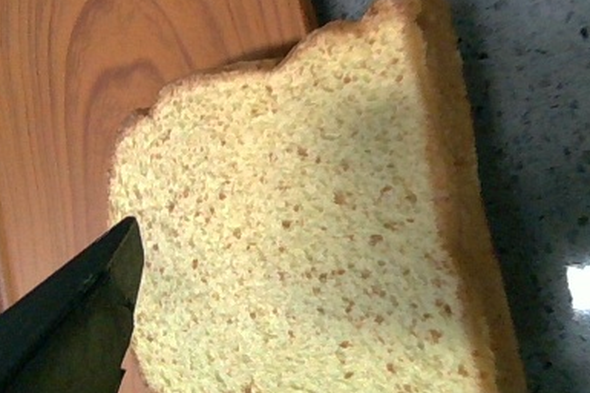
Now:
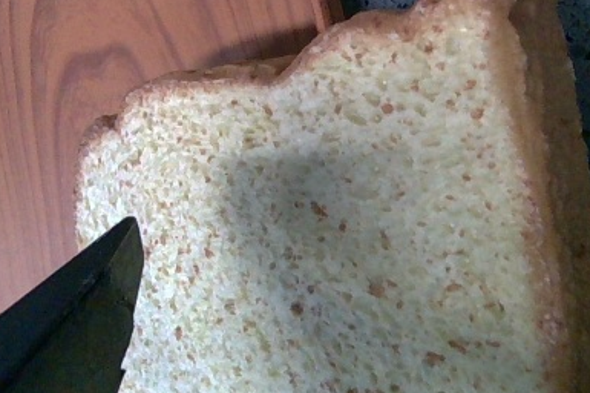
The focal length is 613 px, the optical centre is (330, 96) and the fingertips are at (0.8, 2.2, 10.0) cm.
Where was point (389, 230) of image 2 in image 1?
[347, 158]
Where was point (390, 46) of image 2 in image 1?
[348, 41]
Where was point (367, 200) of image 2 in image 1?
[333, 140]
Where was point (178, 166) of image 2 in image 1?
[200, 136]
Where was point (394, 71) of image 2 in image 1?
[351, 56]
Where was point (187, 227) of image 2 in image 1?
[206, 180]
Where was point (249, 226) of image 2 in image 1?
[253, 171]
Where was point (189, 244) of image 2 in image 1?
[206, 193]
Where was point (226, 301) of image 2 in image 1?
[234, 230]
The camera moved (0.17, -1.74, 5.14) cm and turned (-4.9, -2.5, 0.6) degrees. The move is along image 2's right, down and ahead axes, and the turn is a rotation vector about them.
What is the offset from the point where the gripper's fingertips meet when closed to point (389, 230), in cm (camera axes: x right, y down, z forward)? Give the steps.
Same point in image 1: (347, 158)
Lens distortion: small
With the camera's turn undone = (347, 158) rotated by (4.9, 2.5, -0.6) degrees = (374, 105)
Shift in y = 105 − 230 = -125 px
Pixels from centre = 105 − 96 = 9 px
Depth = (focal length × move down − pixels from centre × move ahead) / shift = (613 × (-1.74) − 9 × 5.14) / (-125) = (-1066.62 − 46.26) / (-125) = -1112.88 / (-125) = 8.9 cm
Right of the camera = (x − centre x) × depth / focal length = (389 − 330) × 8.9 / 613 = 0.9 cm
Down from the camera = (y − centre y) × depth / focal length = (230 − 96) × 8.9 / 613 = 1.9 cm
Offset = (right, down, depth) − fingertips = (0.9, 1.9, 8.9) − (0.8, 2.2, 10.0) = (0.1, -0.3, -1.1) cm
Between the fingers? yes
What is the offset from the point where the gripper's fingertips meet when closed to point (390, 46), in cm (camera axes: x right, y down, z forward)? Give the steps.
Same point in image 1: (348, 41)
Lens distortion: small
With the camera's turn undone = (348, 41) rotated by (4.9, 2.5, -0.6) degrees = (374, -13)
Shift in y = -13 − 46 = -59 px
Pixels from centre = -13 − 96 = -109 px
Depth = (focal length × move down − pixels from centre × move ahead) / shift = (613 × (-1.74) − (-109) × 5.14) / (-59) = (-1066.62 − (-560.26)) / (-59) = -506.36 / (-59) = 8.6 cm
Right of the camera = (x − centre x) × depth / focal length = (390 − 330) × 8.6 / 613 = 0.8 cm
Down from the camera = (y − centre y) × depth / focal length = (46 − 96) × 8.6 / 613 = -0.7 cm
Offset = (right, down, depth) − fingertips = (0.8, -0.7, 8.6) − (0.8, 2.2, 10.0) = (0.0, -2.9, -1.4) cm
Between the fingers? no
